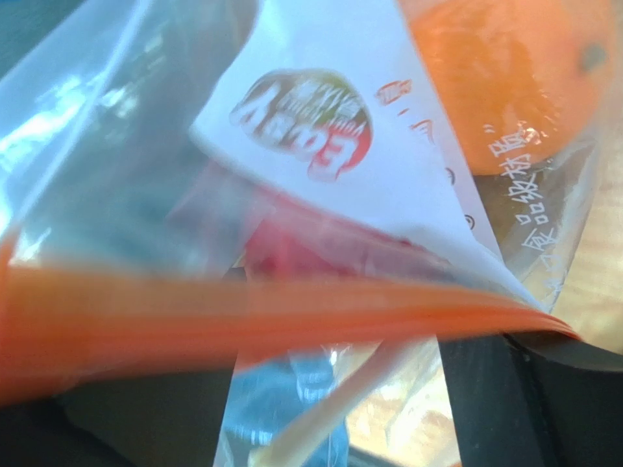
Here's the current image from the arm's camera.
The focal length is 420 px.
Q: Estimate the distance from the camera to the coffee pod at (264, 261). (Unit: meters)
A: I can't see the coffee pod here.
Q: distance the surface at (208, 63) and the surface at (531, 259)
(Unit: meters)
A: Roughly 0.183 m in a straight line.
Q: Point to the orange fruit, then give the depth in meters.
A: (514, 78), 0.183 m
